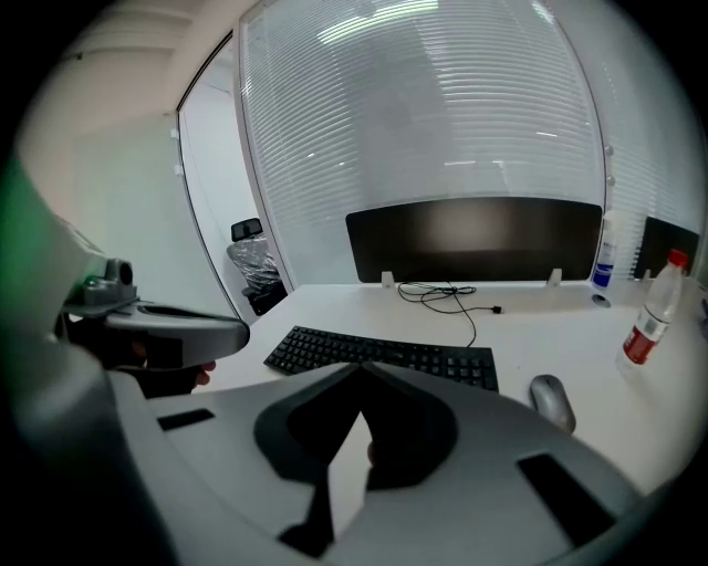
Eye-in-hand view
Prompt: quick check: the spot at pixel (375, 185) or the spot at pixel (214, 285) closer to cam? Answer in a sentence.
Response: Looking at the spot at pixel (375, 185) and the spot at pixel (214, 285), the camera sits closer to the spot at pixel (375, 185).

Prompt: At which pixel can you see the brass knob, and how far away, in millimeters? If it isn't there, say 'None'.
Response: None

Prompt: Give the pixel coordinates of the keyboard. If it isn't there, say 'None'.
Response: (382, 354)

